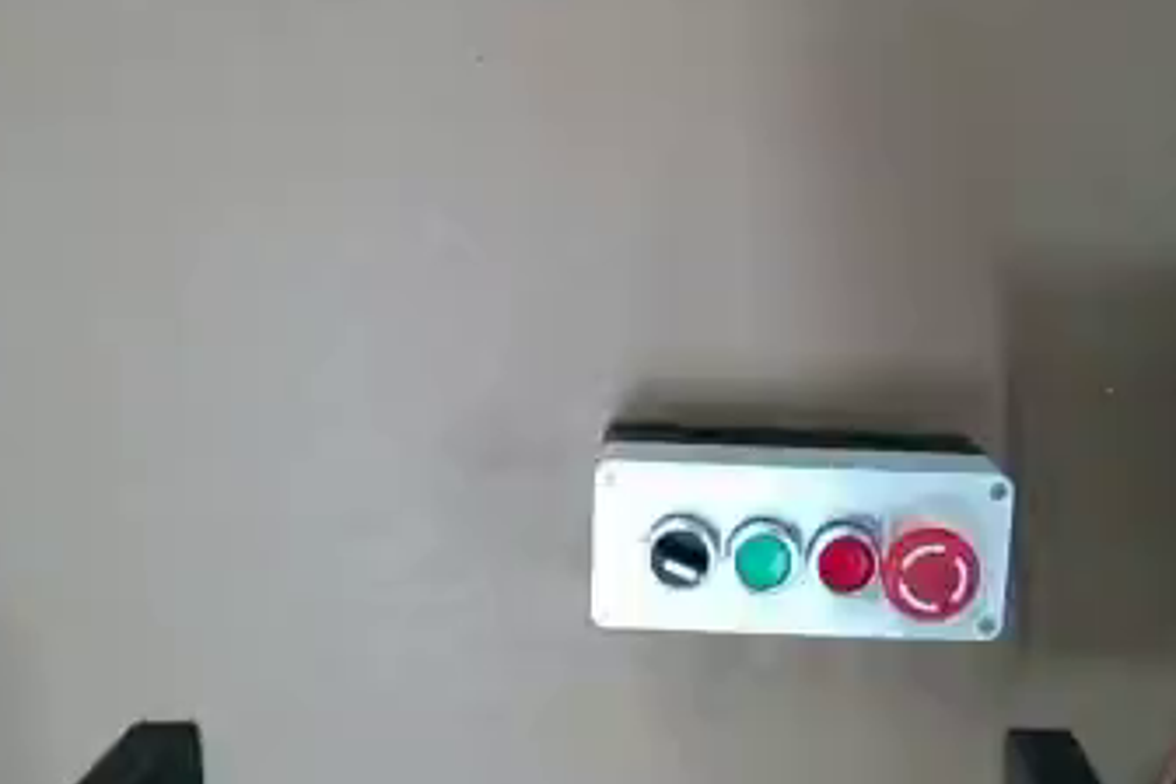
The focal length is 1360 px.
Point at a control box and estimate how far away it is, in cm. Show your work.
Pixel: (803, 540)
Edges: (593, 522), (1009, 540)
Size in pixels = sqrt((1009 - 593)^2 + (540 - 522)^2) = 416 px
True size: about 17.0 cm
Depth = focal length * true size / size in pixels = 1360 * 17.0 / 416 = 55.6 cm
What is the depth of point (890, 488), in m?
0.551
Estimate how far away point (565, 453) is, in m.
0.615
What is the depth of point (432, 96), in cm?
59.0
